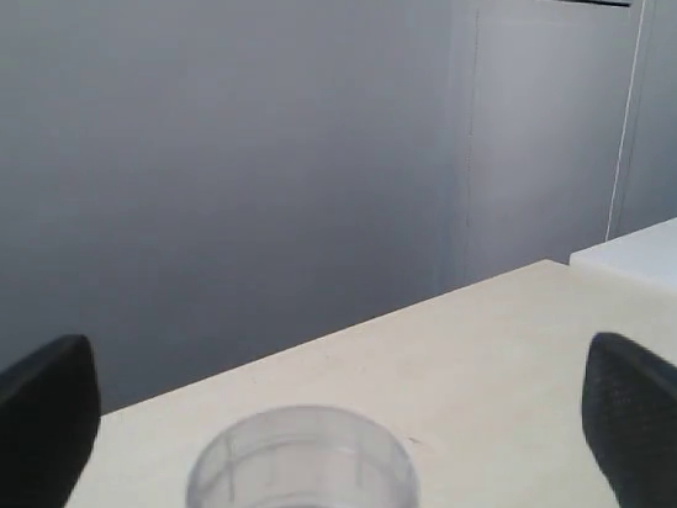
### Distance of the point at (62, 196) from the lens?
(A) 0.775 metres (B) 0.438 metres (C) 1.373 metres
(A)

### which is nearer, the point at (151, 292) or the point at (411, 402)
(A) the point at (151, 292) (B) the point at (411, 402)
(B)

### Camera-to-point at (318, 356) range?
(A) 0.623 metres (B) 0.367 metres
(A)

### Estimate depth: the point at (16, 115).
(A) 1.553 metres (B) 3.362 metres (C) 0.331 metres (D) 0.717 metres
(D)

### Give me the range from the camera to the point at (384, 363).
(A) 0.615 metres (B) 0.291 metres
(A)

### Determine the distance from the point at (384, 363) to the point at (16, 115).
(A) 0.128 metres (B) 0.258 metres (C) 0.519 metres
(C)

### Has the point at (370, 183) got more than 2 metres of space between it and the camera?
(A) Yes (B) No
(B)

